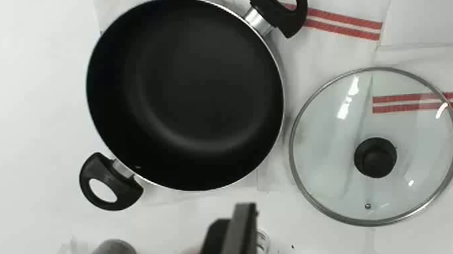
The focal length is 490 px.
For the lid, the width is 25.0 cm.
The pot sits 69.7 cm from the camera.
The range from the camera to the lid is 72.6 cm.
